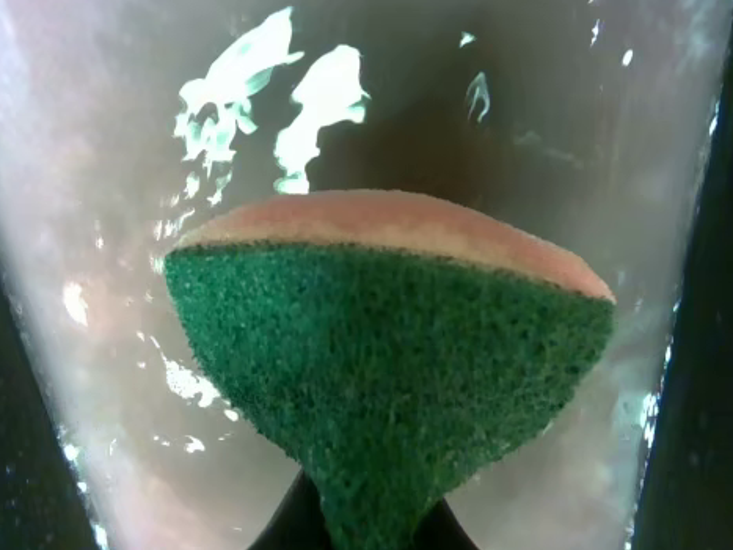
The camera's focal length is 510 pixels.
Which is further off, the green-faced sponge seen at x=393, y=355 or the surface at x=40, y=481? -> The surface at x=40, y=481
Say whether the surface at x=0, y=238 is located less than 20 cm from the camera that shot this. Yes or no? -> Yes
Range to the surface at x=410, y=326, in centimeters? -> 6.5 cm
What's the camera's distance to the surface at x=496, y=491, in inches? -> 6.1 in
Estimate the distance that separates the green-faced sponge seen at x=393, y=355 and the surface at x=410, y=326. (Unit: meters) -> 0.004 m
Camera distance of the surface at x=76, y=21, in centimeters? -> 10.9 cm
